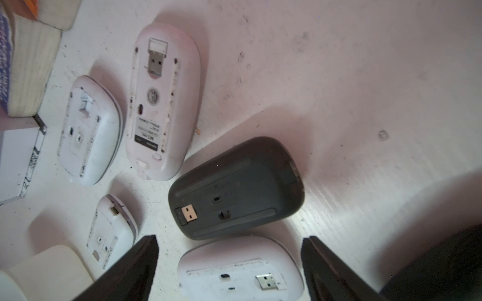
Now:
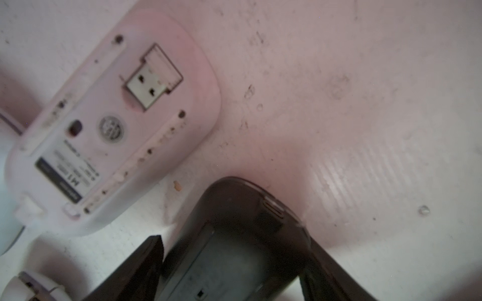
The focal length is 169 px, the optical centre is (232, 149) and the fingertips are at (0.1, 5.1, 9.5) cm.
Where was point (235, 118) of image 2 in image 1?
[232, 77]
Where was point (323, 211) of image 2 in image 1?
[300, 141]
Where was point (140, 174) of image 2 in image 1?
[175, 112]
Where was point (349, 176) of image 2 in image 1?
[316, 110]
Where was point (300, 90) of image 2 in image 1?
[274, 49]
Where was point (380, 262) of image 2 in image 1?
[352, 185]
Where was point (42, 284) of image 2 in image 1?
[118, 202]
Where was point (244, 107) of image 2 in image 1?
[238, 68]
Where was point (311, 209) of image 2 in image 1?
[291, 140]
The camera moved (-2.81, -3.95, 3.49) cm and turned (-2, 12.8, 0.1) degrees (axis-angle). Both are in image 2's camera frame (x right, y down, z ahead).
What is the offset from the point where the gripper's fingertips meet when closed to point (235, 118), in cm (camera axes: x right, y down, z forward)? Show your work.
Match in image 1: (232, 77)
Lens distortion: small, but non-square pixels can throw off triangulation
Depth by eye ≈ 8.4 cm
Right of the camera = (x - centre x) · depth / focal length = (235 - 232) · 8.4 / 169 = 0.1 cm
Down from the camera = (y - centre y) · depth / focal length = (118 - 149) · 8.4 / 169 = -1.5 cm
From the fingertips = (right, down, depth) - fingertips = (0.1, -1.5, 8.4) - (0.1, 5.1, 9.5) = (0.0, -6.6, -1.1) cm
If I closed now, would that point be between the fingertips? no
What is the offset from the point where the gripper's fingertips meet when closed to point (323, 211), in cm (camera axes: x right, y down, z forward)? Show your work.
Match in image 1: (300, 141)
Lens distortion: small
Corrected for the turn = (300, 141) rotated by (2, -12.8, -0.1) degrees = (259, 136)
Disparity in y = 136 - 211 = -75 px
Pixels from centre = 136 - 149 = -13 px
Depth = (focal length · move down - pixels from centre · move ahead) / disparity = (169 · (-3.95) - (-13) · 3.49) / (-75) = (-667.55 - (-45.37)) / (-75) = -622.18 / (-75) = 8.3 cm
Right of the camera ≈ 4.5 cm
Down from the camera ≈ 2.8 cm
From the fingertips = (right, down, depth) - fingertips = (4.5, 2.8, 8.3) - (0.1, 5.1, 9.5) = (4.4, -2.3, -1.2) cm
If I closed now, would that point be between the fingertips? no
